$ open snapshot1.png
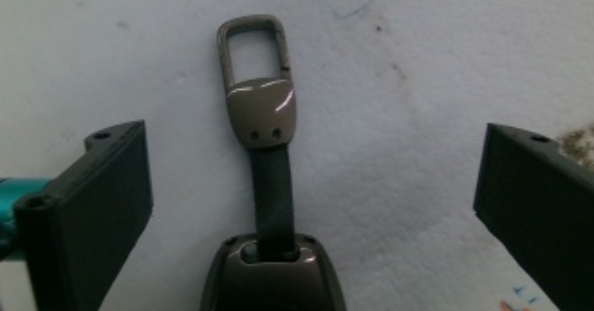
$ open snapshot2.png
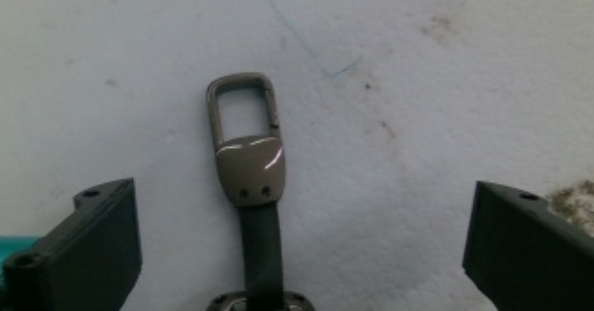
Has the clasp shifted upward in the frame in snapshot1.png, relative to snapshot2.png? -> Yes
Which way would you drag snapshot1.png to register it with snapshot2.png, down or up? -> Down
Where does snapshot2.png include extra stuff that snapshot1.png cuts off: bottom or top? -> Top
